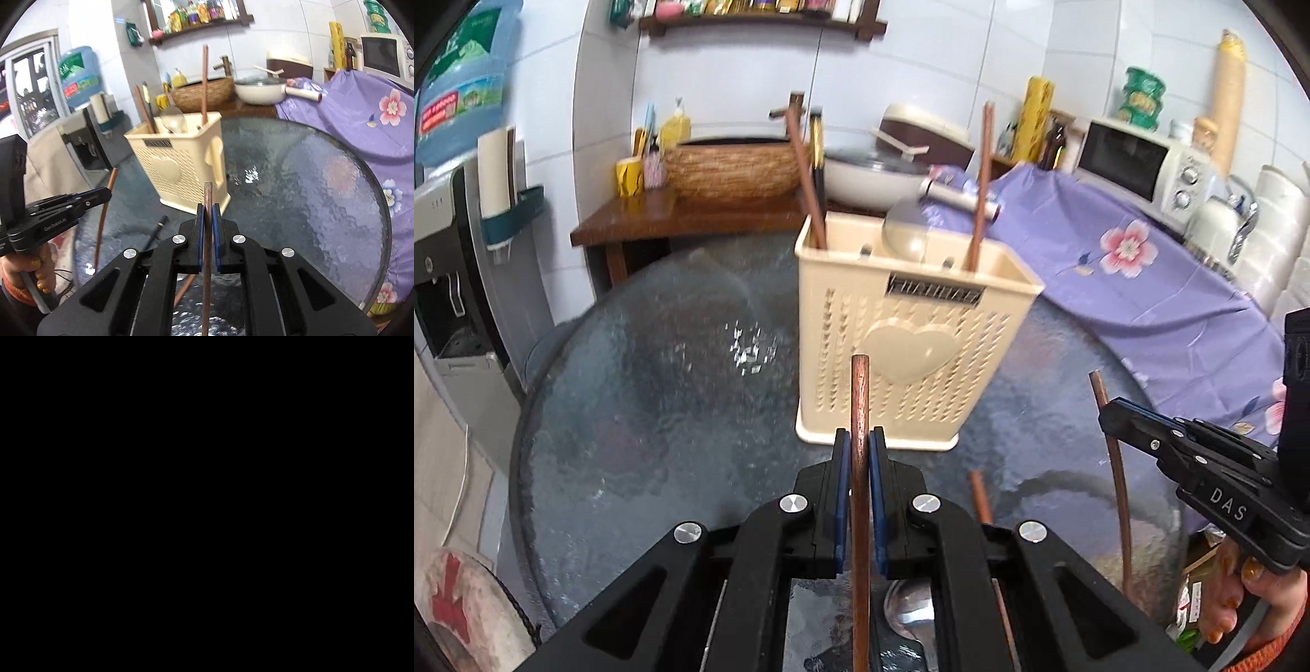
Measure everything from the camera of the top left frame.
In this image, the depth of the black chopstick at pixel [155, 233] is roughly 0.252 m.
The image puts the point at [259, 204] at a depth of 0.266 m.
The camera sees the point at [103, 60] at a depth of 0.699 m.
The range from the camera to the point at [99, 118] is 0.722 m.
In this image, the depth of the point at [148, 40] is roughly 0.889 m.
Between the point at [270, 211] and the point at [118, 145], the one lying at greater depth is the point at [118, 145].
